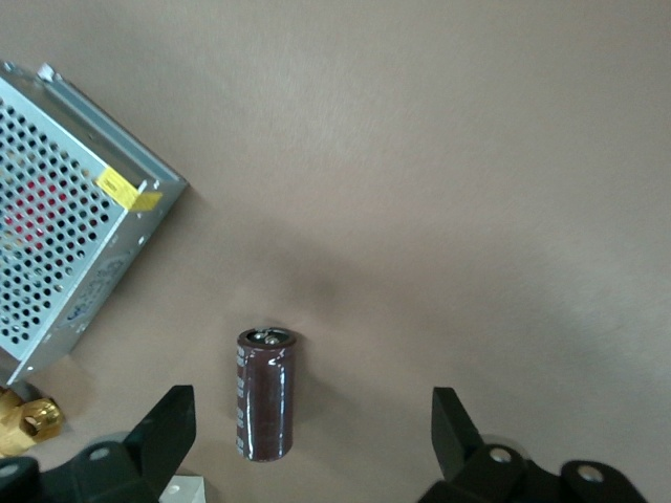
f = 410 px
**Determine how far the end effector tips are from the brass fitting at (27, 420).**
approximately 184mm

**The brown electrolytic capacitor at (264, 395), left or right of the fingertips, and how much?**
left: 26mm

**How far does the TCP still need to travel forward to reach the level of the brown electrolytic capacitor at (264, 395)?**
approximately 33mm

